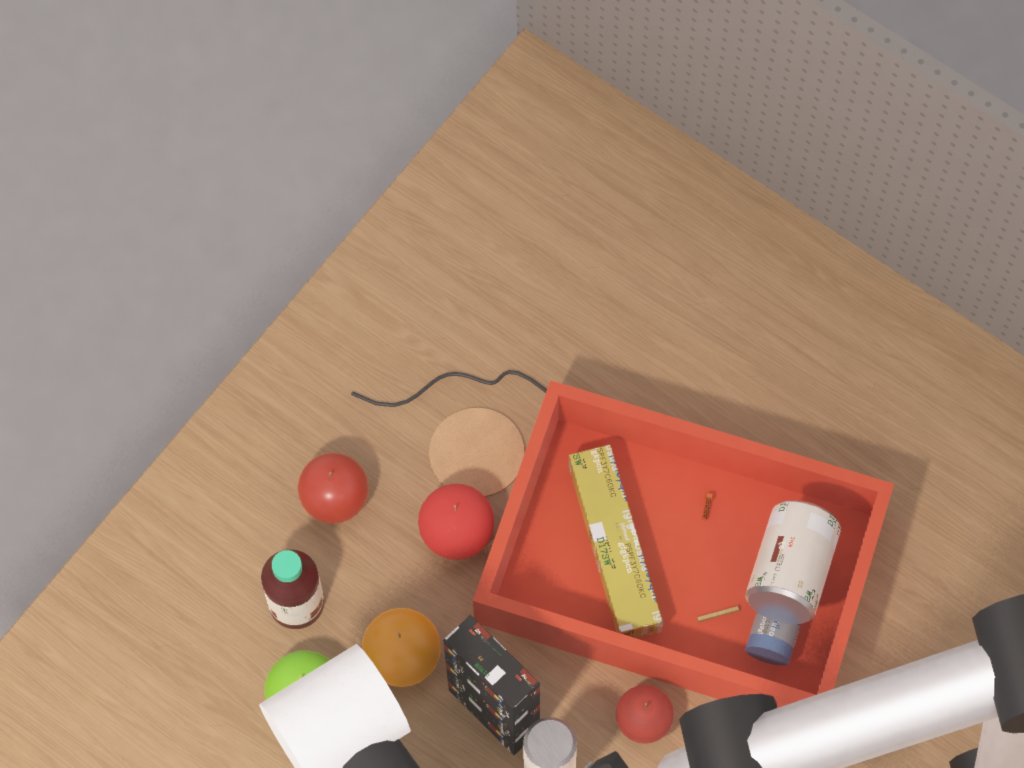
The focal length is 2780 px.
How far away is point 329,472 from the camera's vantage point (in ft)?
9.638

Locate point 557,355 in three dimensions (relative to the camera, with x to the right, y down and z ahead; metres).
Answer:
(0.050, -0.031, 3.062)

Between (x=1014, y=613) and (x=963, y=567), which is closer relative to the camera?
(x=1014, y=613)

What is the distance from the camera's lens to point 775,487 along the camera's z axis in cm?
299.8

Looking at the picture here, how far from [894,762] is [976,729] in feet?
0.308

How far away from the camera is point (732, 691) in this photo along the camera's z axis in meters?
2.870

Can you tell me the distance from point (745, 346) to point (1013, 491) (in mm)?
331

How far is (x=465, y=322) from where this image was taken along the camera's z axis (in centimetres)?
307.8

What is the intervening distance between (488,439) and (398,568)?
175 millimetres

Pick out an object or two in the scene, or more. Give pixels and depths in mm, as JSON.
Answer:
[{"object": "can", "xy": [793, 562], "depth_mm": 2832}, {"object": "coaster", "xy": [477, 450], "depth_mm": 3016}]

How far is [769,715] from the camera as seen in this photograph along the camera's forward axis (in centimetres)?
232.9

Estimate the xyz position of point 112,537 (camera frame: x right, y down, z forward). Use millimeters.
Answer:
(-429, 165, 2986)

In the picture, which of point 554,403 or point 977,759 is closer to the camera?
point 977,759

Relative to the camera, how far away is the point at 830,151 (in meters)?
2.968

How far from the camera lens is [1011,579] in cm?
295.9

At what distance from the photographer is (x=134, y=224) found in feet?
13.560

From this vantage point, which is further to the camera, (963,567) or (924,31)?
(924,31)

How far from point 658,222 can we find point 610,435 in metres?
0.265
